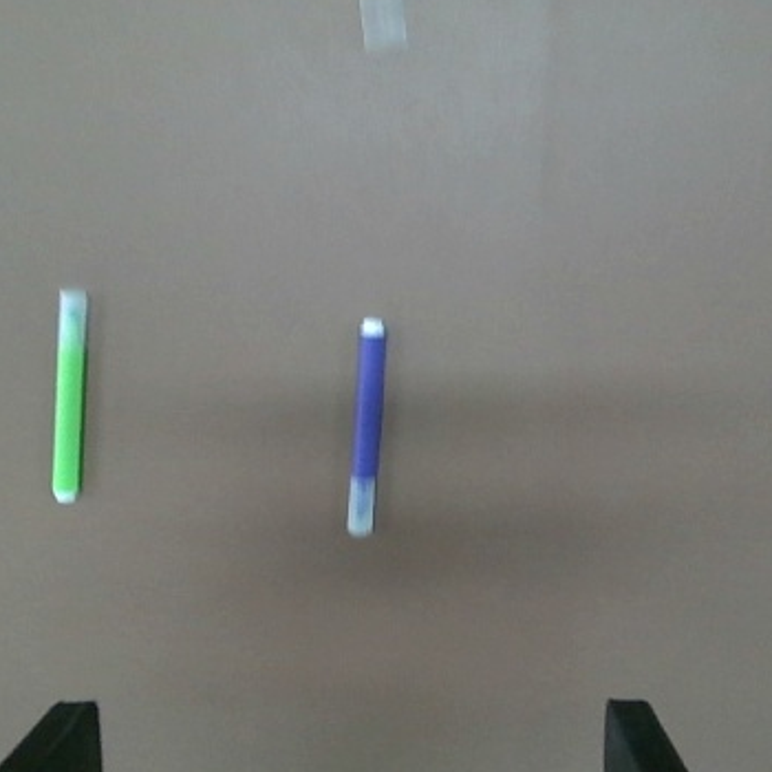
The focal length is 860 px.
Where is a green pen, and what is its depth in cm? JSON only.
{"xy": [71, 301], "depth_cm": 51.8}
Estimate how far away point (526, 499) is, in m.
0.540
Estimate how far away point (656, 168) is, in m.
0.491
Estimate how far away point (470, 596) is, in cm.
55.5
